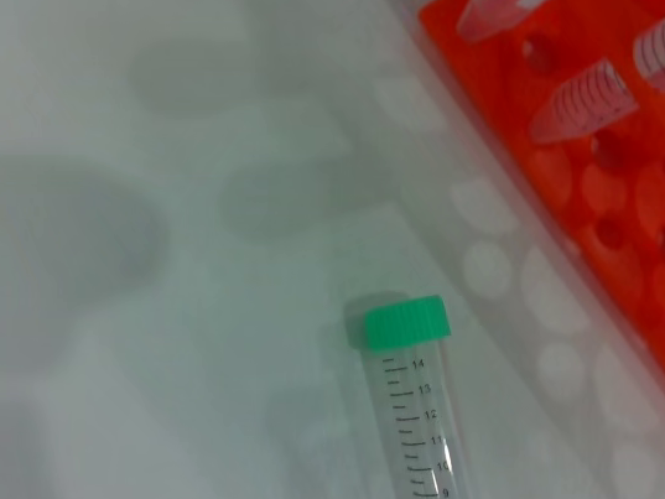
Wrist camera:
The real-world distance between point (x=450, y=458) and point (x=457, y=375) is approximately 2.8cm.
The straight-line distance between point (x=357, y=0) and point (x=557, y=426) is 13.0cm.
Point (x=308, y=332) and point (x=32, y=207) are 7.0cm apart.
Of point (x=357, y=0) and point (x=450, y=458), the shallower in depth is point (x=450, y=458).
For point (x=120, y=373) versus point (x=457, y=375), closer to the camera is point (x=120, y=373).
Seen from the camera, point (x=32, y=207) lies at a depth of 16.6cm.
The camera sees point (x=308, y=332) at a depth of 18.6cm.
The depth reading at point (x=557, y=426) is 20.9cm.
